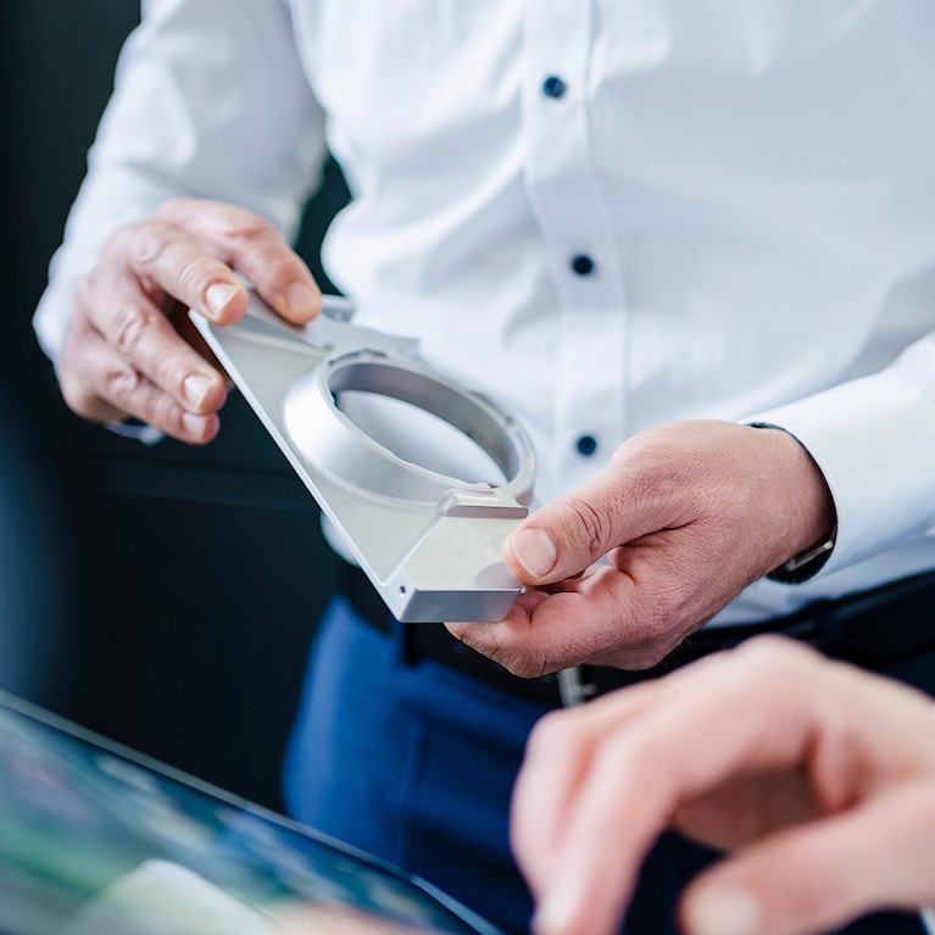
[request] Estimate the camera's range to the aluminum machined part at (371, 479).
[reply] 56.3 cm
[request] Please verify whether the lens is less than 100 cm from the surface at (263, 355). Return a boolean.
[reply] true
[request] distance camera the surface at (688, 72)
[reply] 67.5 cm
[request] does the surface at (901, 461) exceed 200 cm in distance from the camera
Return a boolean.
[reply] false
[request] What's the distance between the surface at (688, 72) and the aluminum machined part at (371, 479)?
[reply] 24.8 cm
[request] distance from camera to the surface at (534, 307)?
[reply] 74.3 cm
